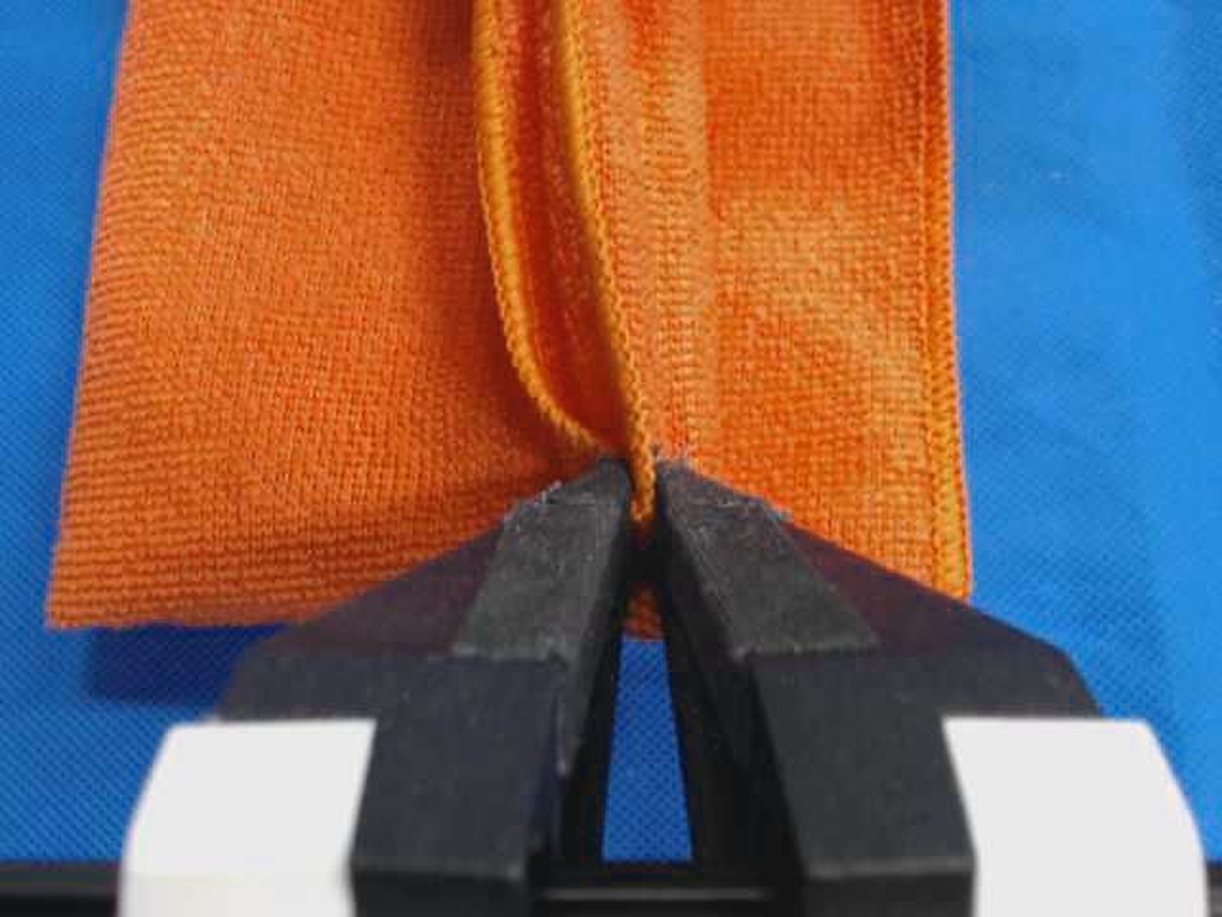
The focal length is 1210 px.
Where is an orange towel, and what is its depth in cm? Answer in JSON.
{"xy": [430, 256], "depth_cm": 18.5}
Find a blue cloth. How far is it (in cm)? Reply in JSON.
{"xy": [1089, 100], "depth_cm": 20.9}
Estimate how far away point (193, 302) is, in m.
0.18
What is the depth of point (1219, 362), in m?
0.20
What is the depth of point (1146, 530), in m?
0.19
